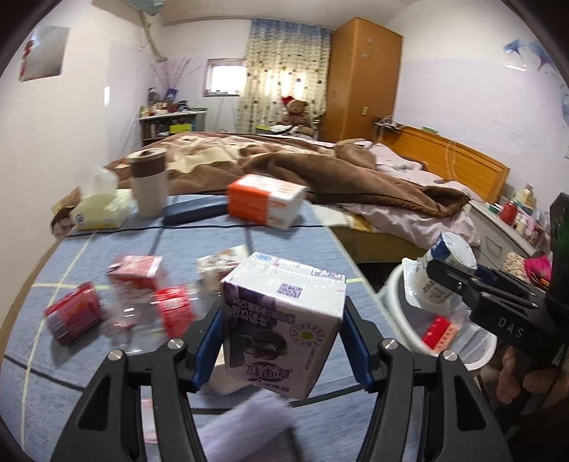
Measured from the camera, the purple milk carton @ (282, 319) is 8.8 cm away.
Measured from the camera, pixel (377, 199) is 71.2 cm away.
Measured from the camera, pixel (356, 107) is 169.9 cm away.
Measured from the camera, pixel (420, 106) is 135.1 cm away.
Measured from the camera, pixel (425, 180) is 104.3 cm away.
